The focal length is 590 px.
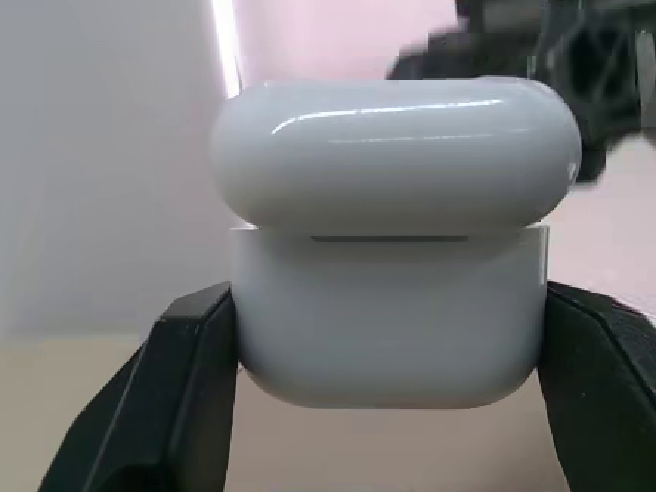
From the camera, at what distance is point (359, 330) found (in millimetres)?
89

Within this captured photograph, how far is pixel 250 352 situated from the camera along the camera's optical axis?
94 millimetres

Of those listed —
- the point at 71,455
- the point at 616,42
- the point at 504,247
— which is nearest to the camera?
the point at 71,455

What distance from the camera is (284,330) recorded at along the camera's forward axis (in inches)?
3.56

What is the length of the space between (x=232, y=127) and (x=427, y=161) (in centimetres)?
2.6

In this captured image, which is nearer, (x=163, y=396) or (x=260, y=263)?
(x=163, y=396)

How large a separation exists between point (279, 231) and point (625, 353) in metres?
0.048

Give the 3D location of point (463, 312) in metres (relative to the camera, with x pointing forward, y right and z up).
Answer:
(0.086, 0.020, -0.010)

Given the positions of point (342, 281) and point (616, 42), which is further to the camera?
point (616, 42)

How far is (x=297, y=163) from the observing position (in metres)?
0.075

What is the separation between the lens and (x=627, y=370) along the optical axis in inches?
2.66

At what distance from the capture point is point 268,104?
78 mm

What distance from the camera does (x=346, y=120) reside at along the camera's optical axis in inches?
2.97

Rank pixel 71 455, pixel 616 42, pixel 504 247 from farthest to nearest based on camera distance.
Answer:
pixel 616 42, pixel 504 247, pixel 71 455

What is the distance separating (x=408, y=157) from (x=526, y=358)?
38mm

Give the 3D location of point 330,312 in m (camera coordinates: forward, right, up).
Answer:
(0.089, 0.000, -0.010)

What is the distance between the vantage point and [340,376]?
0.298ft

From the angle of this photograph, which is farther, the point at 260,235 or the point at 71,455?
the point at 260,235

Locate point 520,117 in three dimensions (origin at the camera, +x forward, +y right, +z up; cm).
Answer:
(7.4, 2.4, 1.6)

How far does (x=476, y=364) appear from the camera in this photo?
87 mm

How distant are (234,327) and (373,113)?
0.043 meters

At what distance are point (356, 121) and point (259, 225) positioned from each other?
0.067ft
